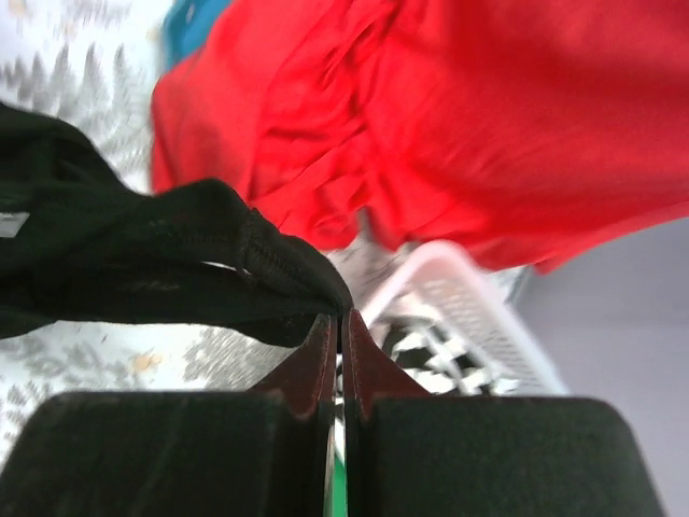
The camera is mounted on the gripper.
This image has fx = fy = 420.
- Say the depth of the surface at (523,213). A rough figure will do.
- around 14 inches
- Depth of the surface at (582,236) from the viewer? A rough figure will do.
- around 12 inches
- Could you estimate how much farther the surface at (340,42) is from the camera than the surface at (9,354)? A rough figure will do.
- around 2 inches
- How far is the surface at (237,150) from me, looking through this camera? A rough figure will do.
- around 12 inches
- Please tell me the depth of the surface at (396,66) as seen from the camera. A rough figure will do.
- around 15 inches
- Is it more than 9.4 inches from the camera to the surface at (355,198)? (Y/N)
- Y
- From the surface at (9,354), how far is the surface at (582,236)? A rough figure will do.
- around 17 inches
